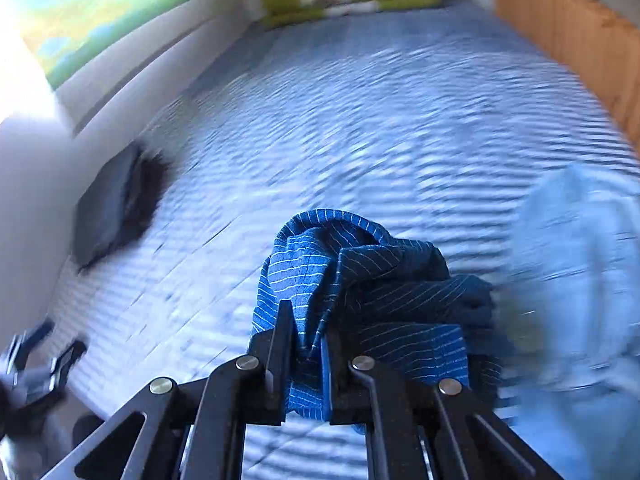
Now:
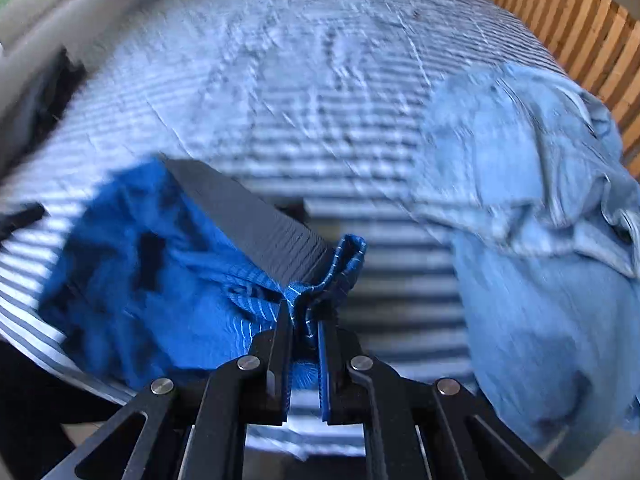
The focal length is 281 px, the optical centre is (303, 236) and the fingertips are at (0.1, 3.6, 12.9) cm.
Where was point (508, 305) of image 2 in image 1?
[545, 434]
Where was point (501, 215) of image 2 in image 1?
[557, 363]
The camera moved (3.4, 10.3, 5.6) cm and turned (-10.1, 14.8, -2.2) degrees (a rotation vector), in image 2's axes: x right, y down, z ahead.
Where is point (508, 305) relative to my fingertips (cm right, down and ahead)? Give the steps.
Same point in image 1: (545, 434)
Lens distortion: too large to triangulate
Depth ≈ 14.1 cm
Right of the camera ≈ 13.2 cm
Down from the camera ≈ 4.5 cm
Offset = (right, down, depth) - fingertips = (13.2, 4.5, 14.1) - (0.1, 3.6, 12.9) = (13.1, 0.9, 1.2) cm
Would closing now pinch that exact spot? no
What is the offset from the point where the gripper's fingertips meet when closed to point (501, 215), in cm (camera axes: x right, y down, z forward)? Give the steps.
Same point in image 1: (557, 363)
Lens distortion: too large to triangulate
Depth ≈ 16.7 cm
Right of the camera ≈ 14.4 cm
Down from the camera ≈ -1.5 cm
Offset = (right, down, depth) - fingertips = (14.4, -1.5, 16.7) - (0.1, 3.6, 12.9) = (14.3, -5.1, 3.8) cm
Would closing now pinch that exact spot? no
